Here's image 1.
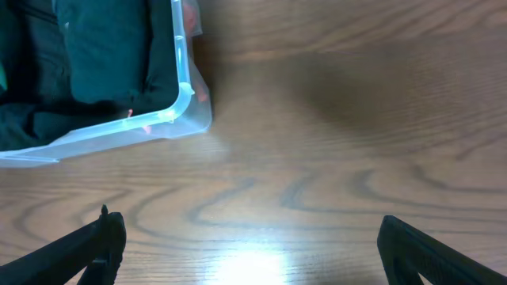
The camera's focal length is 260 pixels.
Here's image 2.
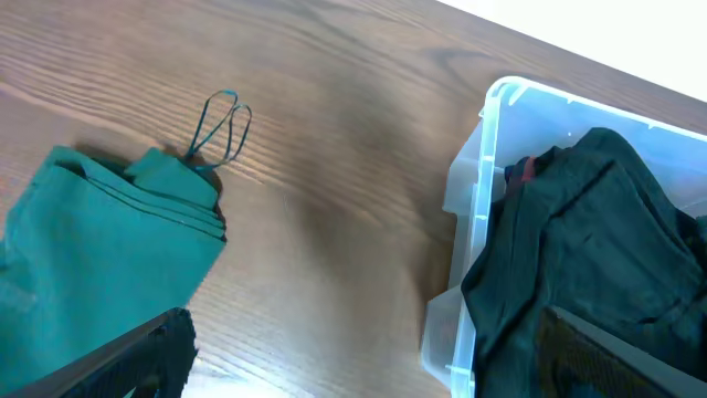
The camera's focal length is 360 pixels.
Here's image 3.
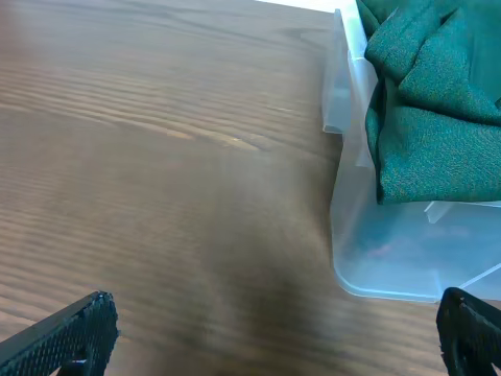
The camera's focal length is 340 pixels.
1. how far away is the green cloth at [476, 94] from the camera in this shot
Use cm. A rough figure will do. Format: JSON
{"value_cm": 10}
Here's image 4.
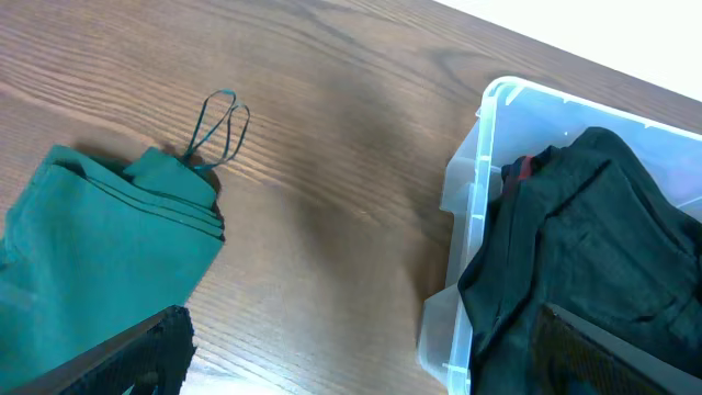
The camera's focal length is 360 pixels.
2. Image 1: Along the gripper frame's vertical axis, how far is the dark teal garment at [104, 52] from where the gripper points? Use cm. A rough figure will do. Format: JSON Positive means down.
{"down_cm": -4}
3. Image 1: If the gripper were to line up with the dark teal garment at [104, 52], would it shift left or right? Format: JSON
{"value": "left"}
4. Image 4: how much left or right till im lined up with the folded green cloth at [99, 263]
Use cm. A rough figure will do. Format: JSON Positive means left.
{"left_cm": 23}
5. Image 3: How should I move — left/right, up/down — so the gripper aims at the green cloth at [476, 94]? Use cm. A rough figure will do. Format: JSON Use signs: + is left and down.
{"left_cm": -7, "down_cm": -5}
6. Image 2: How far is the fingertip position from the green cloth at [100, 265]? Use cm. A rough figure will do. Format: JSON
{"value_cm": 32}
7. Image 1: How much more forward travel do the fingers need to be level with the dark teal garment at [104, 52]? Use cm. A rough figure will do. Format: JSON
{"value_cm": 21}
